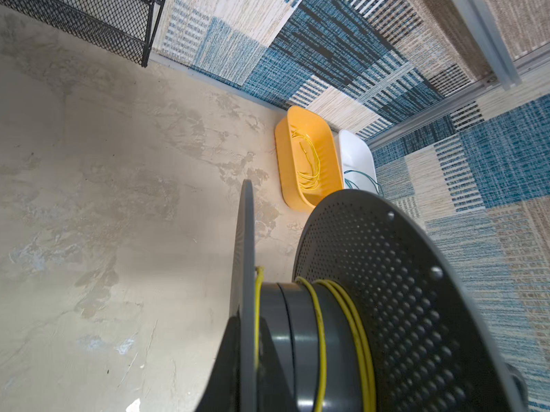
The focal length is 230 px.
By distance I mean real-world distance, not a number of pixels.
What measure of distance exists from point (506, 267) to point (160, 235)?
0.805 meters

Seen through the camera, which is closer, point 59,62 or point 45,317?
point 45,317

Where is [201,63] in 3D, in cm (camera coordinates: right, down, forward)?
(-16.5, -30.0, 49.4)

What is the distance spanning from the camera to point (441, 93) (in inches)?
28.43

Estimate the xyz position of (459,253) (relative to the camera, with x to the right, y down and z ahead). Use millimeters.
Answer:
(507, 123, 710)

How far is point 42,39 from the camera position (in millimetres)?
307

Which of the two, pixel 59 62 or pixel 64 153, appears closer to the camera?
pixel 64 153

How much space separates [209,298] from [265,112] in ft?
1.424

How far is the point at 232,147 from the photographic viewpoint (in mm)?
491

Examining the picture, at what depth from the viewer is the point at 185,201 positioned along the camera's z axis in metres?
0.390

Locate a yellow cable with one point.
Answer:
(320, 339)

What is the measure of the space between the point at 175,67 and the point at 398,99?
2.067ft

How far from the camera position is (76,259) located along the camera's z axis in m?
0.276

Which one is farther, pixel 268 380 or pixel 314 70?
pixel 314 70

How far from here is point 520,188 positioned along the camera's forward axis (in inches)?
24.87

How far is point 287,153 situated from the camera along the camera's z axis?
1.733ft

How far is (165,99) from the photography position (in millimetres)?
415

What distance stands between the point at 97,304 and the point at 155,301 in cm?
7.1
